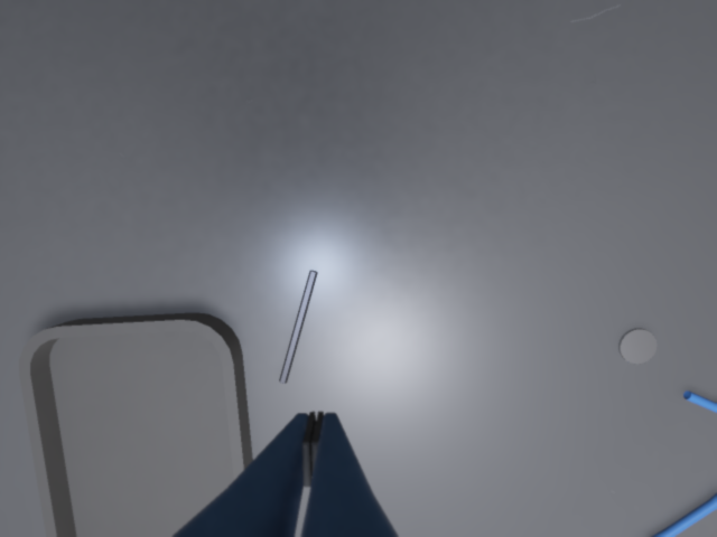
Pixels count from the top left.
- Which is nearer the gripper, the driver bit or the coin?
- the driver bit
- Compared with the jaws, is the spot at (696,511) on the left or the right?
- right
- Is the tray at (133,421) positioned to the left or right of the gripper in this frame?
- left
